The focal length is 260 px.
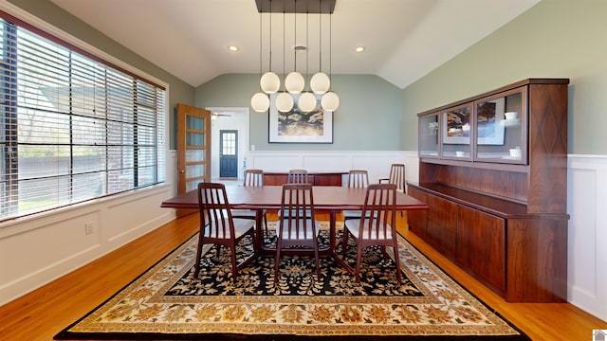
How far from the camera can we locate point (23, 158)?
7.00 feet

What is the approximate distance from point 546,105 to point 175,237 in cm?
422

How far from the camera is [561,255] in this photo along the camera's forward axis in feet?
6.56

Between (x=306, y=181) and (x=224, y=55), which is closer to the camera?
(x=306, y=181)

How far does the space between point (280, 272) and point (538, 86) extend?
8.78 ft

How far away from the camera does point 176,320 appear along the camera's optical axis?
5.94ft

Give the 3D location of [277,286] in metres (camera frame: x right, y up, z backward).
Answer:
(-0.23, -1.02, -2.25)

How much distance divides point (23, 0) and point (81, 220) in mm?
1976

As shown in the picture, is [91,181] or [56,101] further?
[91,181]

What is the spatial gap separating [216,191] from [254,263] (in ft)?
3.13

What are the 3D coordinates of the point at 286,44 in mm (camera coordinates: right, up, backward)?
(-262, 1983, -4043)

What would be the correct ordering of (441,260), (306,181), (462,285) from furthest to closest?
(306,181)
(441,260)
(462,285)

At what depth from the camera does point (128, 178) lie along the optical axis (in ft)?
11.4

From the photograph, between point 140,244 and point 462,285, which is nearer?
point 462,285

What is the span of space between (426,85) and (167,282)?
4.78 m

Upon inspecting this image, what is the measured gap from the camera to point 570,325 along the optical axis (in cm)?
177

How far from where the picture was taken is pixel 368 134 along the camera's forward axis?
5570 mm

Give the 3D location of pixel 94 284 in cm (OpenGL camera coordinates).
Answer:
(-187, -102, -229)

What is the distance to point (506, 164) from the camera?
7.23ft

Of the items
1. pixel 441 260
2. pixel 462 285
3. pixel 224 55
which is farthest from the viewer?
pixel 224 55

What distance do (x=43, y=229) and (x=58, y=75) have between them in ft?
4.70

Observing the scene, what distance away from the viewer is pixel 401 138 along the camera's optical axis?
5.48m

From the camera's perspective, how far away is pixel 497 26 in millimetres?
2809
